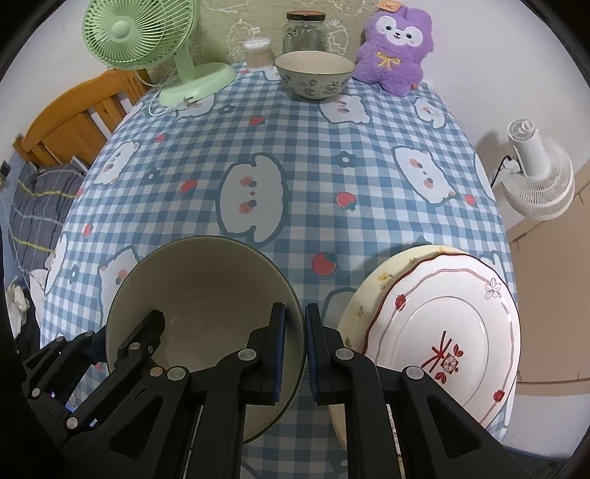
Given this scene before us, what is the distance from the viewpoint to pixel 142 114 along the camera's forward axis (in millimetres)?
322

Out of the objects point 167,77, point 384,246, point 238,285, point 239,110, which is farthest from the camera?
point 167,77

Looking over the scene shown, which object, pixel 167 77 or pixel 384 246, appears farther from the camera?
pixel 167 77

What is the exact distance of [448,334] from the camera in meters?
0.159

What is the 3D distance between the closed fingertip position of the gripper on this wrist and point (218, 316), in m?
0.065

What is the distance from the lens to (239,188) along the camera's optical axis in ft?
0.803

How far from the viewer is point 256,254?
0.130m

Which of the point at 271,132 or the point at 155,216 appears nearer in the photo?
the point at 155,216

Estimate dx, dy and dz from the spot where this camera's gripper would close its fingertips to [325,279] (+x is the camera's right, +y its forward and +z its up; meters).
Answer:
(0.028, 0.077, 0.013)

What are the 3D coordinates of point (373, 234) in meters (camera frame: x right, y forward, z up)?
(0.081, 0.222, 0.019)

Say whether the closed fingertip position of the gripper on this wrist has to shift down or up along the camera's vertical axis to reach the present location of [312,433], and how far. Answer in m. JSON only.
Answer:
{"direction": "down", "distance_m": 0.124}

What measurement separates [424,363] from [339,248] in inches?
5.31

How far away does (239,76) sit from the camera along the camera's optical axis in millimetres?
350

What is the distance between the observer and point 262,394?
0.212 ft

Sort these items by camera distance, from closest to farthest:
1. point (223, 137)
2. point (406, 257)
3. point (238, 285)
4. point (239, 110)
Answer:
point (238, 285), point (406, 257), point (223, 137), point (239, 110)

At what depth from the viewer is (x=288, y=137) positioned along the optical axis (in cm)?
27.5

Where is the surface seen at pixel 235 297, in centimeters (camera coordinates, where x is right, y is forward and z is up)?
(-4.0, 15.2, -3.1)

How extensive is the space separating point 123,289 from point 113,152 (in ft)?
1.126

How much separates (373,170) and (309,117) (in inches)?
5.15

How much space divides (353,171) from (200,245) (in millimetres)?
198

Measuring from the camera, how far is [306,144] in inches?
10.61

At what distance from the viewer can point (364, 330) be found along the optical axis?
0.148 metres

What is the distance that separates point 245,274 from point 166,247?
0.056 m

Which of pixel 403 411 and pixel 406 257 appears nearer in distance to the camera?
pixel 403 411

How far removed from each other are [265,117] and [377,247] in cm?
24.4

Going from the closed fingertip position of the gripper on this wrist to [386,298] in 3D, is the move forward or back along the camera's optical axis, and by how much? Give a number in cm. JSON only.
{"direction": "forward", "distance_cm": 2.0}

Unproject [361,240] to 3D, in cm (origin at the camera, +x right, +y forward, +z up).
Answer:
(6.8, 22.0, 1.2)
